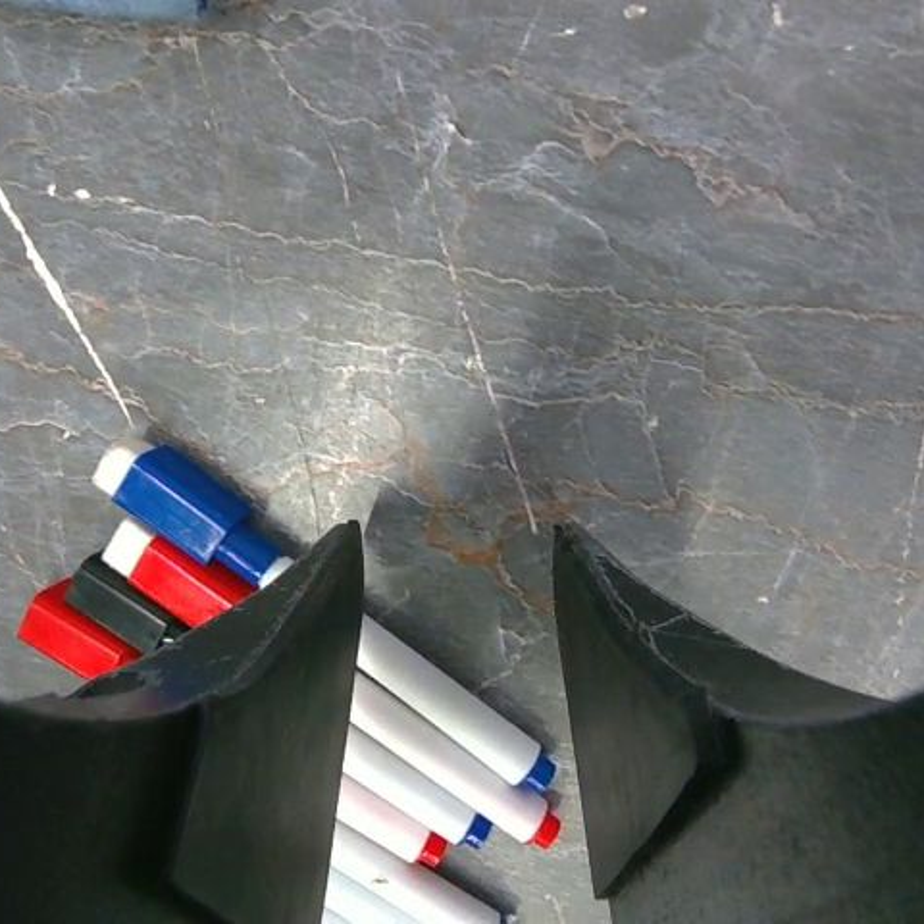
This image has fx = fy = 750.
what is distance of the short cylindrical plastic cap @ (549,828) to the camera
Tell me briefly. Estimated at 16.3 cm.
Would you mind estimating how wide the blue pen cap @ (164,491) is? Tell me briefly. roughly 1.5 cm
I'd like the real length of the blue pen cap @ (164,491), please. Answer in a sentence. It comes to about 2.4 cm.
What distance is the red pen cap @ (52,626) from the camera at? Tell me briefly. Somewhere near 15.9 cm.
